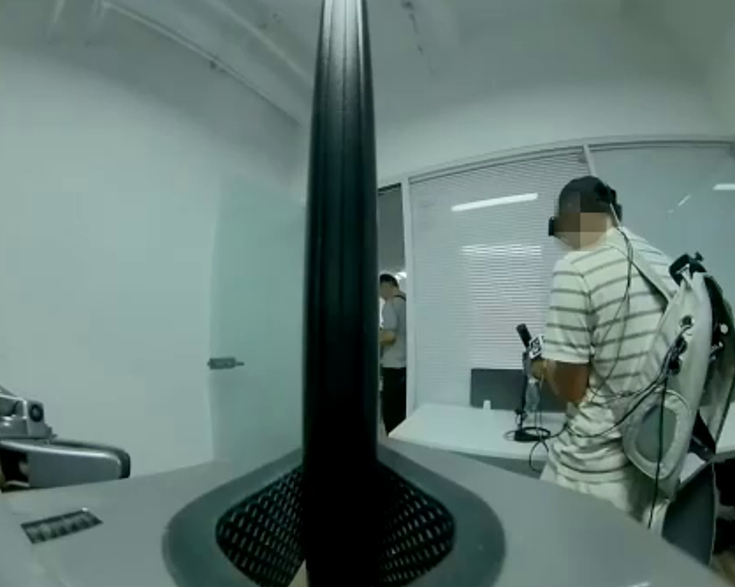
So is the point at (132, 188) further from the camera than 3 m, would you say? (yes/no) No.
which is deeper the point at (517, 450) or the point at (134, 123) The point at (134, 123).
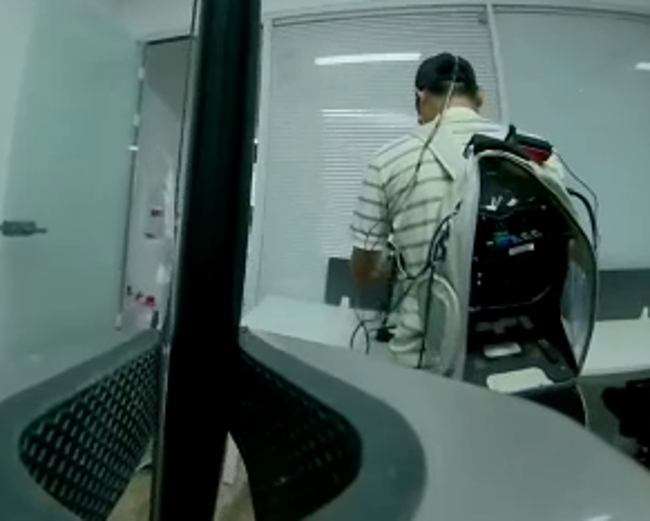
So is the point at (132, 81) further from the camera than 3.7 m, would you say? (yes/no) No.
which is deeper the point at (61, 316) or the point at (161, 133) The point at (161, 133).
